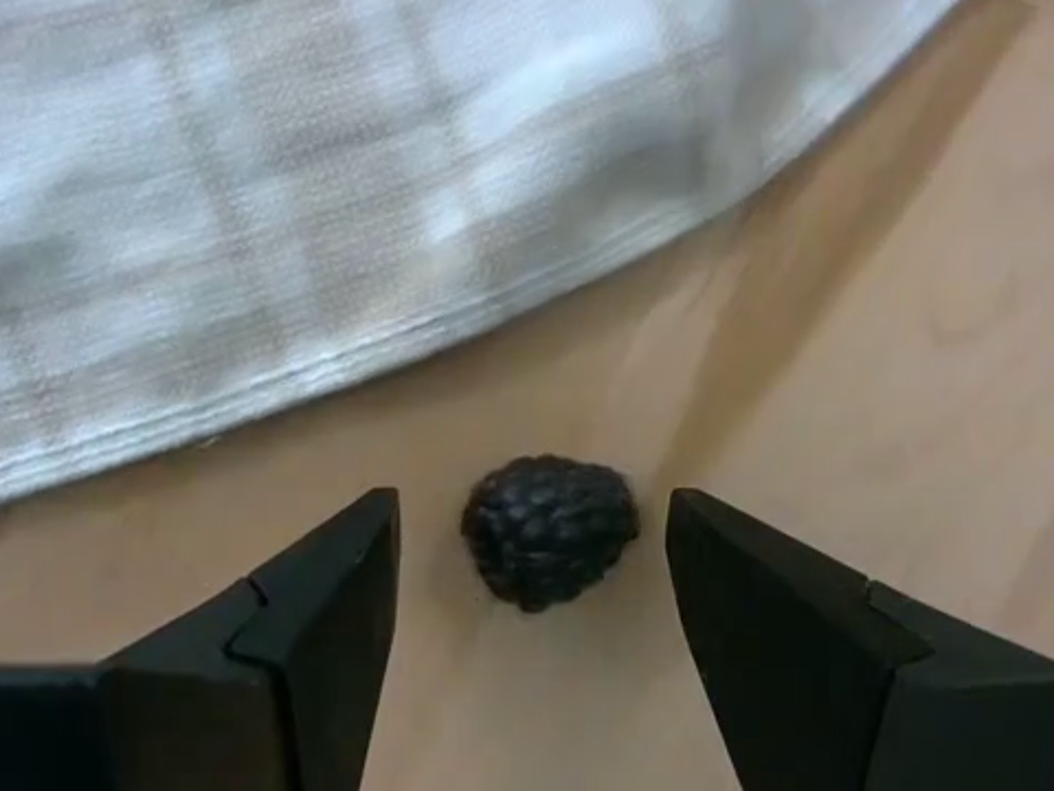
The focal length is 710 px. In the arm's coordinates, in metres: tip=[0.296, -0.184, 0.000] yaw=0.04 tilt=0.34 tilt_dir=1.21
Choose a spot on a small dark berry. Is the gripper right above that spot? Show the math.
Small dark berry: pixel (550, 528)
Where the gripper would land: (547, 524)
Gap right in the picture: about 0.000 m
Gap up in the picture: about -0.001 m
Picture right, in the arm's axes = (cos(yaw), sin(yaw)) = (cos(0.04), sin(0.04)) = (0.999, 0.040)
Picture up, in the arm's axes = (-sin(yaw), cos(yaw)) = (-0.040, 0.999)
Move = gap right * picture right + gap up * picture up = 0.000 * (0.999, 0.040) + (-0.001) * (-0.040, 0.999) = (0.000, -0.001) m
Goal = tip + move = (0.296, -0.184) + (0.000, -0.001) = (0.296, -0.185) m
Distance to move = sqrt(0.000^2 + (-0.001)^2) = 0.001 m
Lined up (within 0.02 m)? 0.001 < 0.02, so yes
